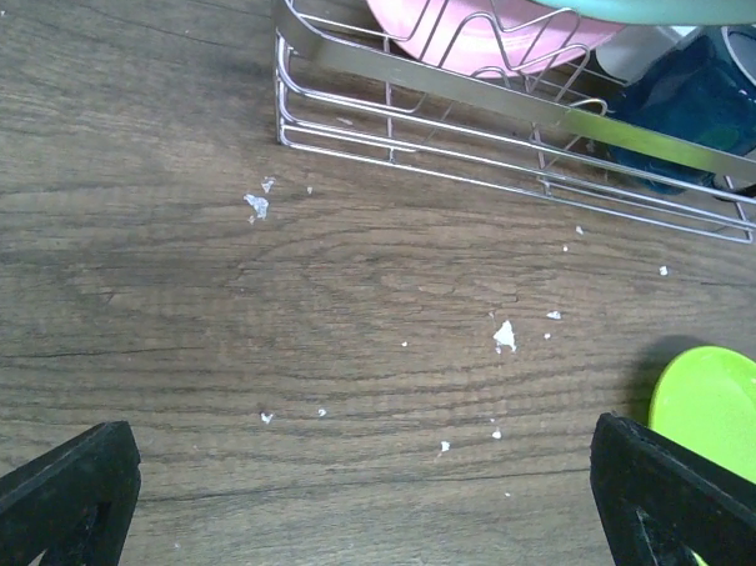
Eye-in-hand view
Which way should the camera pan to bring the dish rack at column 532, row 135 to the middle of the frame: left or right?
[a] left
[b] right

[b] right

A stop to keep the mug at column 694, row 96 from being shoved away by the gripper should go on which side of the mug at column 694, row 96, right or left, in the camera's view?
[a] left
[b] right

[b] right

